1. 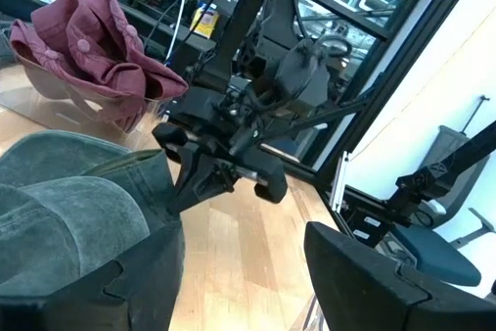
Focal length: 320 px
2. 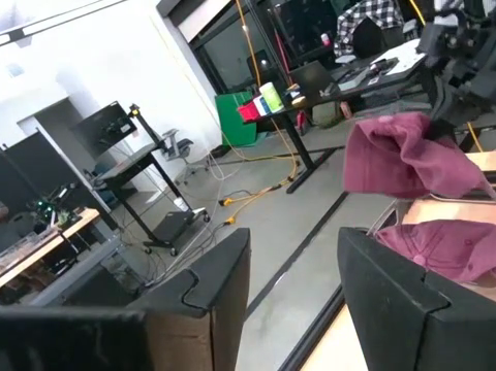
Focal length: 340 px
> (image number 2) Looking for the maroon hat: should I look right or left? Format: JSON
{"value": "right"}
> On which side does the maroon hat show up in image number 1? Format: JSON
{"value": "left"}
